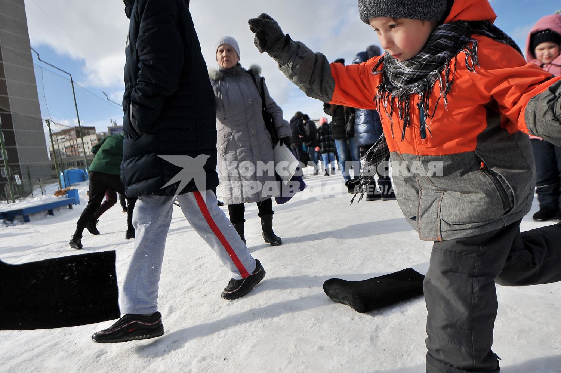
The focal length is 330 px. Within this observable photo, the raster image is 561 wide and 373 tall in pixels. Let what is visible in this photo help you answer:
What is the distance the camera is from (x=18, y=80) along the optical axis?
17580 millimetres

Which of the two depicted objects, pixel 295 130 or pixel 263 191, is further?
pixel 295 130

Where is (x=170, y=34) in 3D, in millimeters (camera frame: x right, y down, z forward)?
(-560, -781, 1691)

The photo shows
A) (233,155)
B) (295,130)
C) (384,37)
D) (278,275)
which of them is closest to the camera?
(384,37)

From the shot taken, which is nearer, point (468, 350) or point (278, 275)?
point (468, 350)

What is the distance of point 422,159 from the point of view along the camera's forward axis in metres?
1.14

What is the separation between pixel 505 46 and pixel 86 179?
2164 cm

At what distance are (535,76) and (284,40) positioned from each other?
934 millimetres

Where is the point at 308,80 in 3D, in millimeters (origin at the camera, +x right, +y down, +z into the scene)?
(127, -470, 1423)

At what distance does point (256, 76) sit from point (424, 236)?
230cm

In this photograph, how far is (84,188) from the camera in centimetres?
1430

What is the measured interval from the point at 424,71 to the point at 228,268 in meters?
1.56

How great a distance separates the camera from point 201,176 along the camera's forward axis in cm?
187

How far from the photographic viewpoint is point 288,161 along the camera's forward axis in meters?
2.96

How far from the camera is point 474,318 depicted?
1.01m

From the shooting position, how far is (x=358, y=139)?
15.3 ft

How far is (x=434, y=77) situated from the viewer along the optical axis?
3.46 ft

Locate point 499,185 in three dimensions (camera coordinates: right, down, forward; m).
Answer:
(0.71, 0.00, 1.02)

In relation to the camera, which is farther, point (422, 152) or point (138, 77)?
point (138, 77)

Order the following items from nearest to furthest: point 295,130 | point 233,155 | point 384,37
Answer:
point 384,37 → point 233,155 → point 295,130

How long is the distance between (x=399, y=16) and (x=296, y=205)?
405 centimetres

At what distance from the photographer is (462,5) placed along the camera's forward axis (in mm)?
1035

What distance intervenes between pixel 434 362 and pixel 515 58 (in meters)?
1.00
